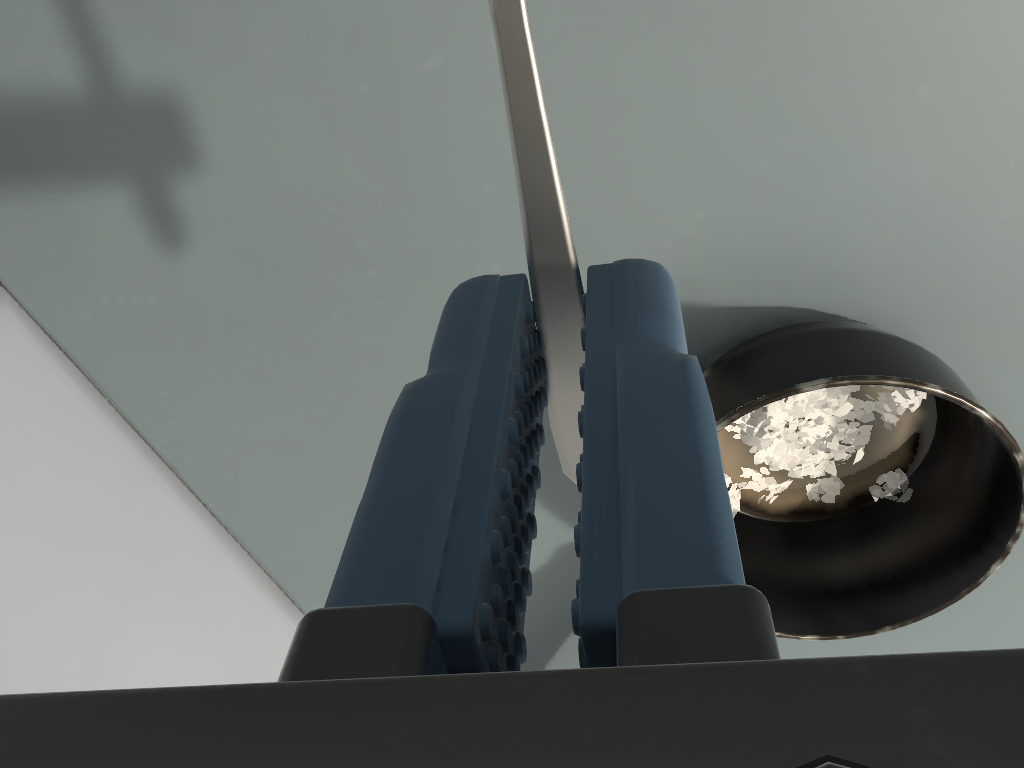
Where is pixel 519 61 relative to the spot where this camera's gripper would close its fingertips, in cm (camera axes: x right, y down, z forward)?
(-0.6, -2.8, -2.1)

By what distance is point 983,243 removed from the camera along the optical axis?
0.678 feet

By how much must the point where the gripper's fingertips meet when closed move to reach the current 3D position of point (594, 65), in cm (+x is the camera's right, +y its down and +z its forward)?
(1.0, -5.9, 6.9)

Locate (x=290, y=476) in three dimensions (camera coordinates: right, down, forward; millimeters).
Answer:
(-64, 27, 264)

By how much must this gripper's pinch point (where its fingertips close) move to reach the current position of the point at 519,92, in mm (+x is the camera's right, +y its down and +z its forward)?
(-6, -25, -20)

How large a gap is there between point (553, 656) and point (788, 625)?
0.307 ft

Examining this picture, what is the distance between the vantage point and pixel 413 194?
0.688 feet

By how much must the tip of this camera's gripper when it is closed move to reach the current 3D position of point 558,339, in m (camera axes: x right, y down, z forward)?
(-0.001, 0.002, -0.001)

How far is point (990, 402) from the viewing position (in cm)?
23.2

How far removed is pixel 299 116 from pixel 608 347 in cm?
13.1

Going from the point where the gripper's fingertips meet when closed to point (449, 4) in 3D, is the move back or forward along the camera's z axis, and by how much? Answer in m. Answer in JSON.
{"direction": "forward", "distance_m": 0.064}

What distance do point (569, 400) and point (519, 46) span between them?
4.7 centimetres

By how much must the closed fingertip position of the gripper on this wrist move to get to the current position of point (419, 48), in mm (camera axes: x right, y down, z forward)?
(-26, -63, 69)

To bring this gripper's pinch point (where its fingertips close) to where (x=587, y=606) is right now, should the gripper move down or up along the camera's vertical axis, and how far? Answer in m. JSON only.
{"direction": "down", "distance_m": 0.024}

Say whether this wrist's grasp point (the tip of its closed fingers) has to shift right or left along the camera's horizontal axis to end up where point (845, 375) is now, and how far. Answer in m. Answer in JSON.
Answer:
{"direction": "right", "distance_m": 0.062}

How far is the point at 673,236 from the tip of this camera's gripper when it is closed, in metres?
0.099

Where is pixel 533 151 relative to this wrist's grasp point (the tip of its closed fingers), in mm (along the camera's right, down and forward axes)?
(-5, -19, -16)

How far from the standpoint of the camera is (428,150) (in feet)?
0.666

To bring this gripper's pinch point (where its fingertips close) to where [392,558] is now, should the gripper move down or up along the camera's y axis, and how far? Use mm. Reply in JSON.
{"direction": "down", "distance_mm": 21}

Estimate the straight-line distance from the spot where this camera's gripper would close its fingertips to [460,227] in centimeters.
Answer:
9.9
